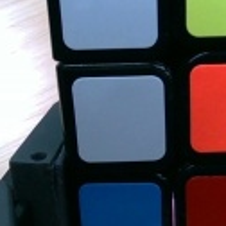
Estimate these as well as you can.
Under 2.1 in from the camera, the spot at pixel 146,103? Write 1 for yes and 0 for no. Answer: 0
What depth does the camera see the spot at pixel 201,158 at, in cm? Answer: 7.5 cm
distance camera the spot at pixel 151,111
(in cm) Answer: 7.4 cm
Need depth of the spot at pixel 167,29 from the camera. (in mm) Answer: 69 mm
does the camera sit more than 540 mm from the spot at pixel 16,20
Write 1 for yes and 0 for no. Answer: 0
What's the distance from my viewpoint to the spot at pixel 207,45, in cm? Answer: 6.9 cm
